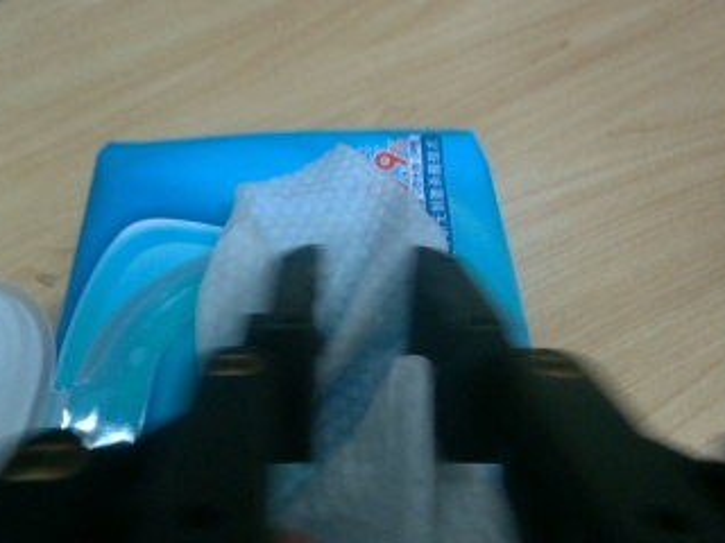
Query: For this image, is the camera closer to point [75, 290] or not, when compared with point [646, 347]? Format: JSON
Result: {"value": true}
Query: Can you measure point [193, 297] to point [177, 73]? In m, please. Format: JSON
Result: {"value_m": 0.190}
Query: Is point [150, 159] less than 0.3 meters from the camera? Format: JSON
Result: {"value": true}
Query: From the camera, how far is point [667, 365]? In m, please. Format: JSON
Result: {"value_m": 0.181}
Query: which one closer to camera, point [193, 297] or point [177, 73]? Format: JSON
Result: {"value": "point [193, 297]"}
